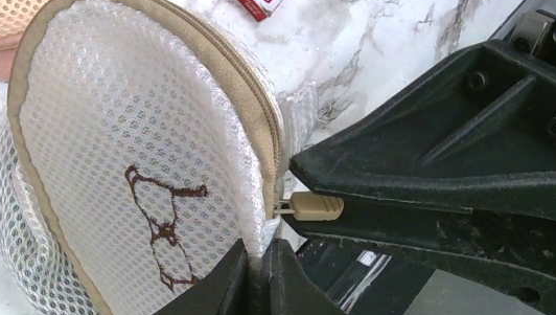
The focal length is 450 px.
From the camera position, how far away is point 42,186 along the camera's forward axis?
0.19 m

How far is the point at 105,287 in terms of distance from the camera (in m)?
0.19

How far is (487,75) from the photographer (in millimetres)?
151

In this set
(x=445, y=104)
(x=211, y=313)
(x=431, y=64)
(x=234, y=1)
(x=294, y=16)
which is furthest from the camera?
(x=431, y=64)

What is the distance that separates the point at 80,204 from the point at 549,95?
0.17m

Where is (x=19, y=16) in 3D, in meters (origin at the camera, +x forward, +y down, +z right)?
(0.211, -0.064, -0.118)

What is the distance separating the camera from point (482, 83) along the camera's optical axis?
15.3cm

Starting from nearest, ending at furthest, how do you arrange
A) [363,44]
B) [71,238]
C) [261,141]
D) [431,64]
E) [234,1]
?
[261,141] → [71,238] → [234,1] → [363,44] → [431,64]

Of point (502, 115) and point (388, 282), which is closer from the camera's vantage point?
point (502, 115)

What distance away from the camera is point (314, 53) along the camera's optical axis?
34.3 cm

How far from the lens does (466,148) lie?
0.14m

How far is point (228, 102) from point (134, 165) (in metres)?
0.05

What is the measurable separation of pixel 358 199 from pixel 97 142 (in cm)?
9.2

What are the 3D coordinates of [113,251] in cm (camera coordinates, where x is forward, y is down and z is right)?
(17.5, 3.7, -6.4)

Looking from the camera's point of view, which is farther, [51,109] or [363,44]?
[363,44]

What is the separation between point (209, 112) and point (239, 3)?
0.20 m

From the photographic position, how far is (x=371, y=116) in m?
0.14

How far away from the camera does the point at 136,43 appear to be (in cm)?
14.1

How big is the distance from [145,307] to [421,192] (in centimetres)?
11.4

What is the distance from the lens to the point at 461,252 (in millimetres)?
135

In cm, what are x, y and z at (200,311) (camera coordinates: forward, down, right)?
(8.3, 2.9, -1.5)

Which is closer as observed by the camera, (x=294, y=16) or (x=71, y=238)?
(x=71, y=238)

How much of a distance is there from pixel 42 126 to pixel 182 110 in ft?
0.24
